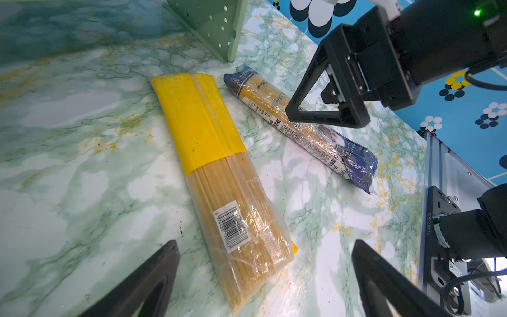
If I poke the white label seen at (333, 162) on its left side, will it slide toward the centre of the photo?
No.
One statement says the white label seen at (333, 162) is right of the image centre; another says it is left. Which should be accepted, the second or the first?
The first.
